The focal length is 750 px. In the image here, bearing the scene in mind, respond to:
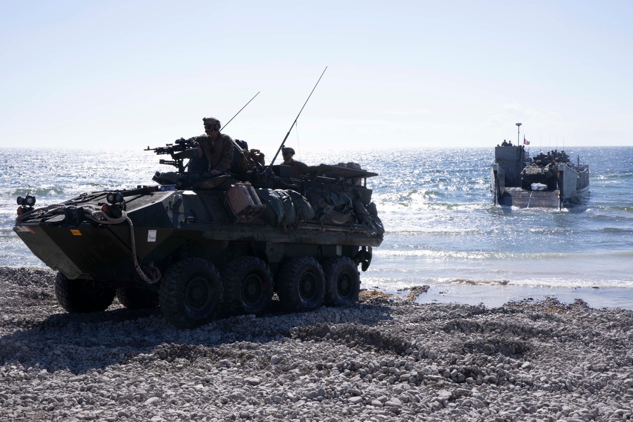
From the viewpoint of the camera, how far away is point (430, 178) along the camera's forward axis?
2886 inches

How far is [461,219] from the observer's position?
3688cm

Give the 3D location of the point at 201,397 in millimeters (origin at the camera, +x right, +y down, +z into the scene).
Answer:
(-1028, 1665, 6672)

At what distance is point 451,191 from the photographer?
56375 mm

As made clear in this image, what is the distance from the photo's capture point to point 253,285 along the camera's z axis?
35.4 feet

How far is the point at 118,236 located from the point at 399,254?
46.7 ft

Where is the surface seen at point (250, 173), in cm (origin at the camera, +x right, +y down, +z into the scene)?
(-99, -57, 1122)

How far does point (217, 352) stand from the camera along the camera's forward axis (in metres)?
8.30

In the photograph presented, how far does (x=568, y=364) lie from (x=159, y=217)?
5.16 metres

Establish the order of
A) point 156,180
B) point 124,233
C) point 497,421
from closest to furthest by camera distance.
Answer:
point 497,421, point 124,233, point 156,180

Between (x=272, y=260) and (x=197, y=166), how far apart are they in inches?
71.9

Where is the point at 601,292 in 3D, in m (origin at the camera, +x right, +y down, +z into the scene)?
(5.89, 1.69, 15.40)

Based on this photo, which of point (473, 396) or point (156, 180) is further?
point (156, 180)

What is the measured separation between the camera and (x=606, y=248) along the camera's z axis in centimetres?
2467

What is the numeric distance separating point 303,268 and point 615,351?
4535 mm

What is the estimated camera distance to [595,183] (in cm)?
6788

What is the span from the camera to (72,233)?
898 cm

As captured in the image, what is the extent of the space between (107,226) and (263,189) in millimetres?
2733

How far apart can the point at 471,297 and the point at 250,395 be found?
886cm

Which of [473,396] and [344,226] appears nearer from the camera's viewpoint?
[473,396]

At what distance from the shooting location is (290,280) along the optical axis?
36.6 feet

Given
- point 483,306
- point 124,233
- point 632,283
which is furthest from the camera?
point 632,283

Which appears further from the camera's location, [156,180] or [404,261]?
[404,261]
